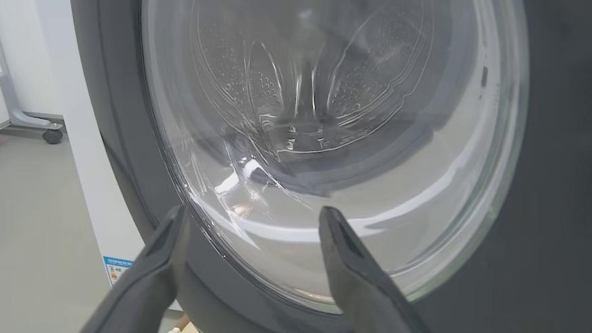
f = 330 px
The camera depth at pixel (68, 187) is 0.83m.
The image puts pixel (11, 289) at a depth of 0.55m.
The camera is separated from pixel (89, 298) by 0.57m.
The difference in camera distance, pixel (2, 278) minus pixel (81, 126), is 0.19m.
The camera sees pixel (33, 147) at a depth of 0.98m.
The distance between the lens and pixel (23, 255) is 0.62m.
